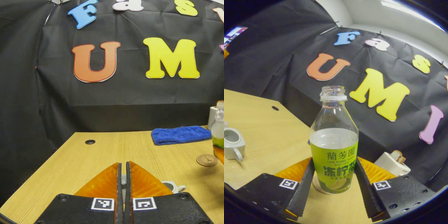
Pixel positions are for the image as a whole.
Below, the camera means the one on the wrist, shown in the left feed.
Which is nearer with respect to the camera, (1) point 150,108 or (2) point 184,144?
(2) point 184,144

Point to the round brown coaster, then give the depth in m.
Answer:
(207, 159), 0.331 m

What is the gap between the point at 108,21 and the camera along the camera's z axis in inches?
26.38

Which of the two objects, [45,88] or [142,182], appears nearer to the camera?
[142,182]

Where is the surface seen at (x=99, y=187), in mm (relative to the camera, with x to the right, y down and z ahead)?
(-12, 72, 89)

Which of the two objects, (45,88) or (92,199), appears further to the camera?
(45,88)

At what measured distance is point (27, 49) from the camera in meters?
0.593

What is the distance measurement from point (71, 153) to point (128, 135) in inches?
12.71

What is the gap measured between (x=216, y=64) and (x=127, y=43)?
0.579 meters

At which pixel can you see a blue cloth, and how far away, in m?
(181,136), 0.534 m

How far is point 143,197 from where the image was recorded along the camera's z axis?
0.072 metres

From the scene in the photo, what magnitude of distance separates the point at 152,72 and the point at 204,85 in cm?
34.2

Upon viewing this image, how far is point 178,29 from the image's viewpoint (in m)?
0.602

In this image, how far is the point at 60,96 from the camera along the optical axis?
74.3 centimetres

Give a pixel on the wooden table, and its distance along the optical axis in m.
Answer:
(106, 152), 0.509 m

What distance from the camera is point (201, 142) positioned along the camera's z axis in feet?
1.553

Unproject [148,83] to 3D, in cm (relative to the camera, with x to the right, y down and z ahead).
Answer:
(20.0, -18.1, 67.5)

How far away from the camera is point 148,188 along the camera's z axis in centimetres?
8.4

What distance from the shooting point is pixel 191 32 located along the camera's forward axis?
0.585m

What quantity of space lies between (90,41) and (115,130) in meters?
0.652
